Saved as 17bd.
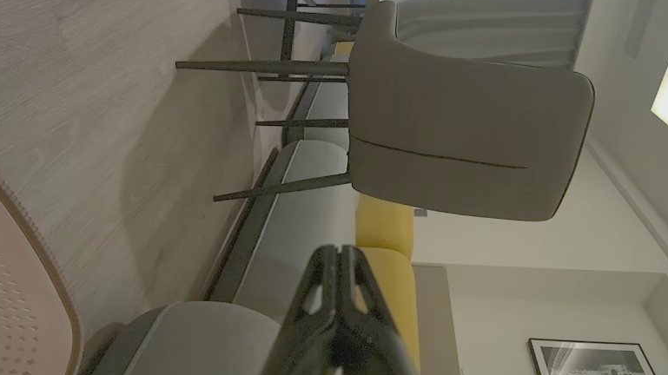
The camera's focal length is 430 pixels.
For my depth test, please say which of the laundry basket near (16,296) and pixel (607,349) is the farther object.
Pixel (607,349).
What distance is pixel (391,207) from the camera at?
About 96.1 inches.
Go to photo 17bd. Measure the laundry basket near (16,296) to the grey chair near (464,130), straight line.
About 33.6 inches.
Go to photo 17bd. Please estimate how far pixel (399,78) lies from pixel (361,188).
About 13.3 inches.
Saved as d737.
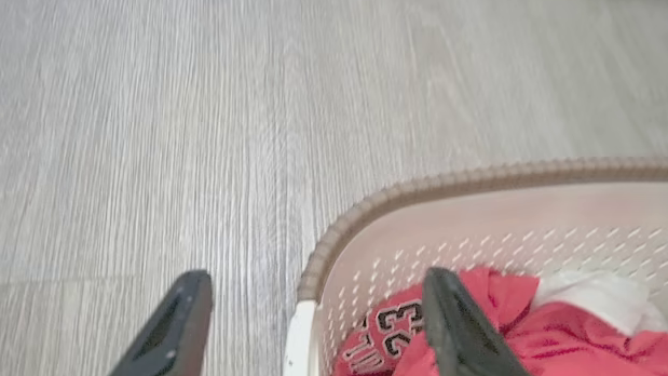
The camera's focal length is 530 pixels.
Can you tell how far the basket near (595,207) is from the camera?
About 11.7 inches.
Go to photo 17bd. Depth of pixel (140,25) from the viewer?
About 33.8 inches.
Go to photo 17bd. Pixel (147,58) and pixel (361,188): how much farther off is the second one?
About 11.8 inches.
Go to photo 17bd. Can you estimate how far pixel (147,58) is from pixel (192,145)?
About 10.5 inches.
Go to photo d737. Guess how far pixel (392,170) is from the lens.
About 17.3 inches.
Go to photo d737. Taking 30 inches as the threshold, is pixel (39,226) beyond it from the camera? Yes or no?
No.
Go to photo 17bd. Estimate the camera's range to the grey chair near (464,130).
About 37.8 inches.
